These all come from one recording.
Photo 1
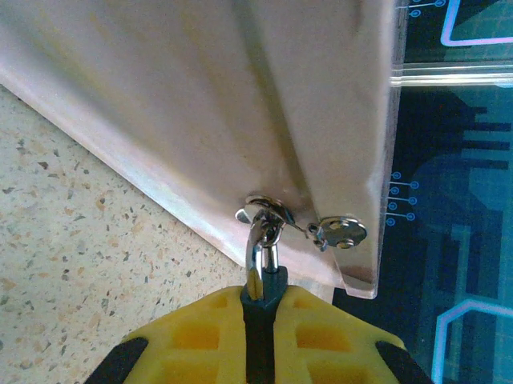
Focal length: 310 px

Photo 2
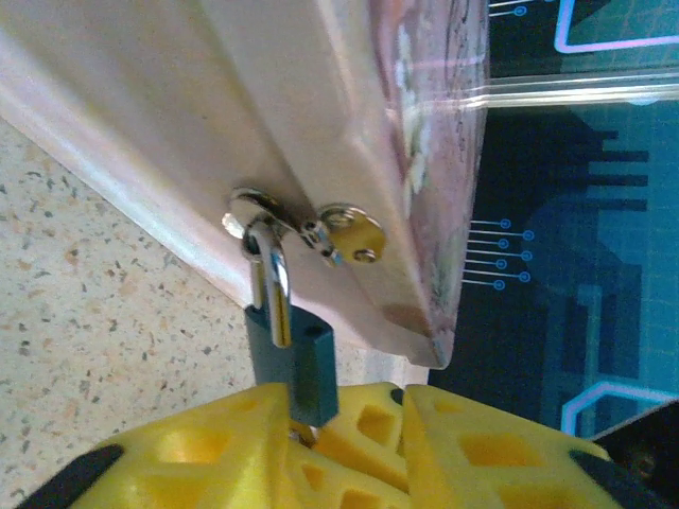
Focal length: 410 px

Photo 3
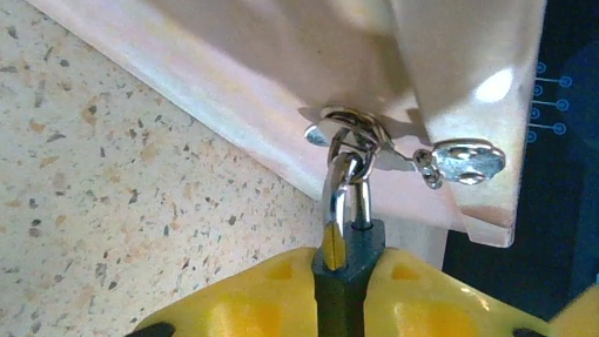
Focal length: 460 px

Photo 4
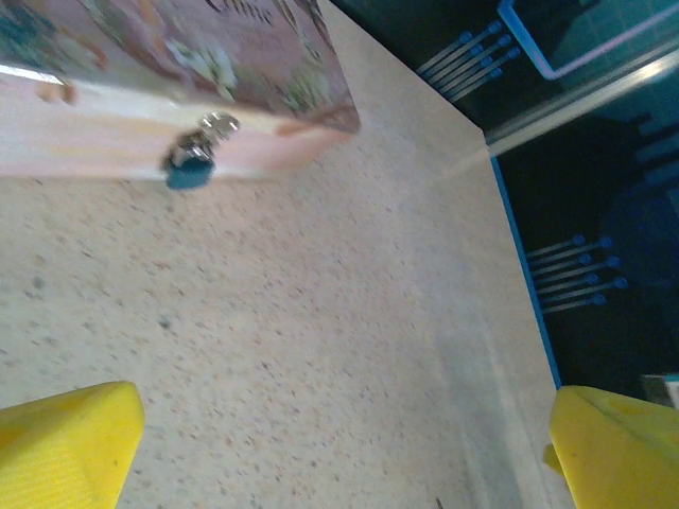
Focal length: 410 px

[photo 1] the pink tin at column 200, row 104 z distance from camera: 60 millimeters
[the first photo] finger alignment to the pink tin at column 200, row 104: left: 12 millimeters, up: 61 millimeters
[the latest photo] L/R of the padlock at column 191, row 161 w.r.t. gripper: left
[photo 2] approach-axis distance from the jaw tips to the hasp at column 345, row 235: 11 millimeters
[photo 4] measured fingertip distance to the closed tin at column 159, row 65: 167 millimeters
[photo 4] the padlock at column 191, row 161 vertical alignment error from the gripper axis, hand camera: up: 15 millimeters
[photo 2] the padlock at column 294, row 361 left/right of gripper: left
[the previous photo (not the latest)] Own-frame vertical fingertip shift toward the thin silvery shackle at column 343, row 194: up
